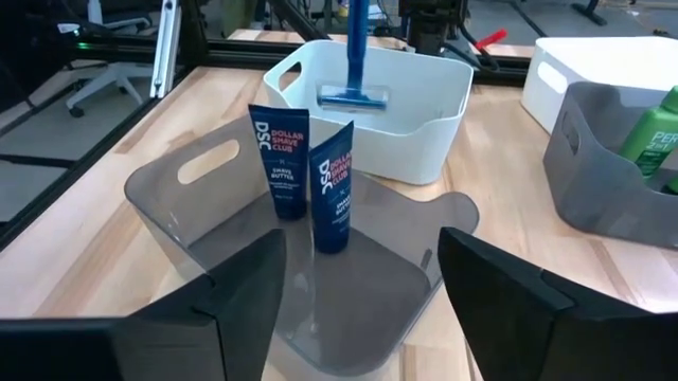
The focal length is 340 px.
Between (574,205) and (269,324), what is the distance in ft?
1.00

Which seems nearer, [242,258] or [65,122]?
[242,258]

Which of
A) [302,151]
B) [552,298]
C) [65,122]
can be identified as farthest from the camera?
[65,122]

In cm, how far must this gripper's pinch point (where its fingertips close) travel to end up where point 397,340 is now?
14.3

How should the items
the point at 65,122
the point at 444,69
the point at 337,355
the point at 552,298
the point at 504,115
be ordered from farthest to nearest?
the point at 65,122 → the point at 504,115 → the point at 444,69 → the point at 337,355 → the point at 552,298

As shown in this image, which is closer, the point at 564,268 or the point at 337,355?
the point at 337,355

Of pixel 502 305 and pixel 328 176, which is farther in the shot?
pixel 328 176

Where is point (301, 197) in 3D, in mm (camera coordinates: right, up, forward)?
(-29, -8, 285)

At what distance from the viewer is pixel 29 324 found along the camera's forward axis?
0.04 metres

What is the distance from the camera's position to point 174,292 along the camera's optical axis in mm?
67

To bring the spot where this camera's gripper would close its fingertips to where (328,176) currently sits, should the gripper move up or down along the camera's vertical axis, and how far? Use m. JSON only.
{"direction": "up", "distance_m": 0.026}

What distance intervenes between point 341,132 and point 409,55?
0.726 feet

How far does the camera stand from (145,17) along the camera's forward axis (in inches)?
82.33

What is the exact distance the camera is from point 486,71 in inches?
20.04

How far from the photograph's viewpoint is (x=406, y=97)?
0.42 meters

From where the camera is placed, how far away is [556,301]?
2.51 inches

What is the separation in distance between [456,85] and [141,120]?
0.38 m

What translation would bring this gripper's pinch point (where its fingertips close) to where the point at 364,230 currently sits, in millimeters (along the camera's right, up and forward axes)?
(13, -17, 180)

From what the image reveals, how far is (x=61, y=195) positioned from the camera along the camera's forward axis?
0.33 m

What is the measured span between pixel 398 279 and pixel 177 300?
0.22 m

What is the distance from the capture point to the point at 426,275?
264 millimetres

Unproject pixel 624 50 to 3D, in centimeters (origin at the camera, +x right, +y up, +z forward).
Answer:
(36.2, 17.3, 43.0)

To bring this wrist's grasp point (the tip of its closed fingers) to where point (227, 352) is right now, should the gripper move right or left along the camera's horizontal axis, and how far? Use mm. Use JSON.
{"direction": "left", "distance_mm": 31}

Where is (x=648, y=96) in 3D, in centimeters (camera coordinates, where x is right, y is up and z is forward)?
(31.1, 9.0, 34.0)

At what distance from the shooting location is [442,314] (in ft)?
0.79

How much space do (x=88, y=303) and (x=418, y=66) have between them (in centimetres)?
38.1
